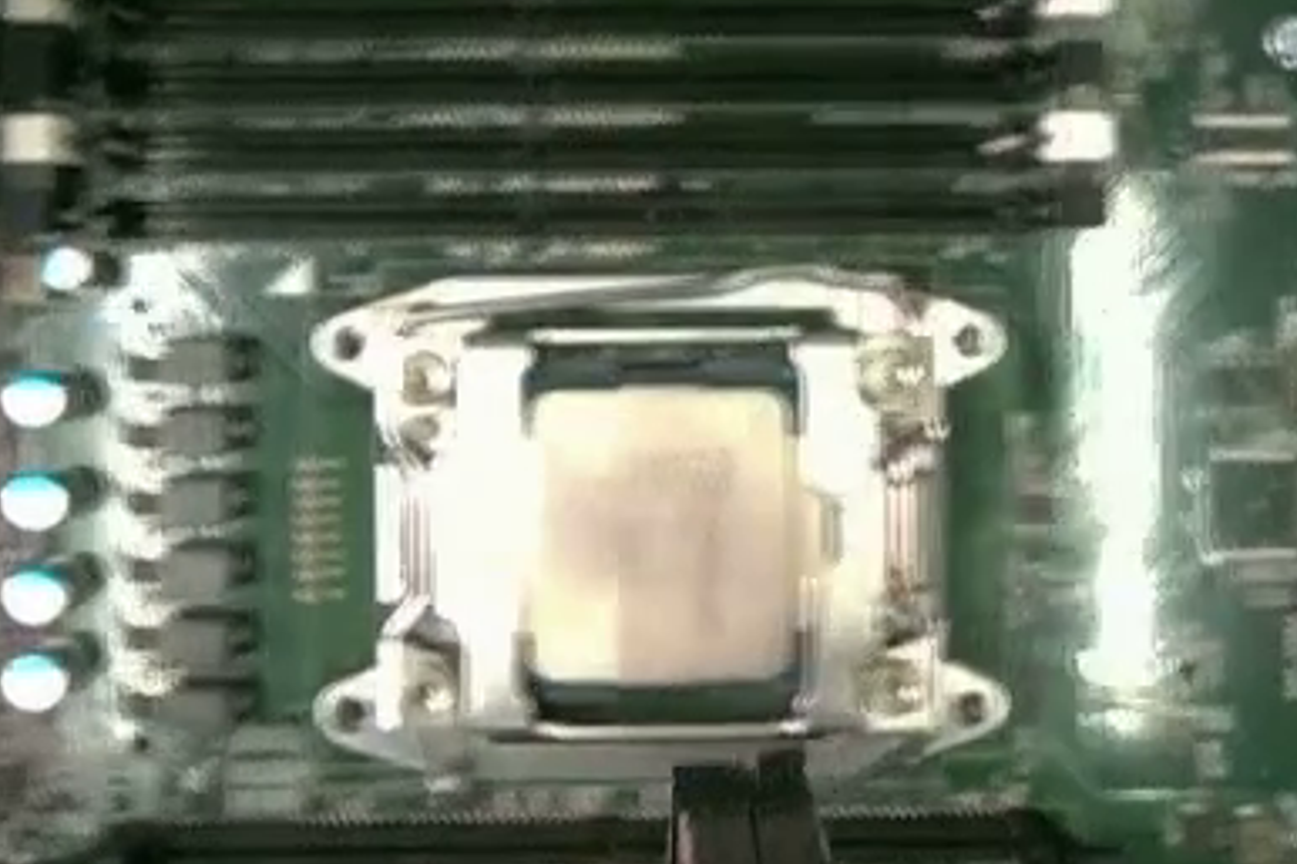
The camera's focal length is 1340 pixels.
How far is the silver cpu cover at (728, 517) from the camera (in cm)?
19.9
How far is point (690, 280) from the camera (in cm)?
20.1
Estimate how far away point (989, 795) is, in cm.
20.3
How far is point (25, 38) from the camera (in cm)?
18.7
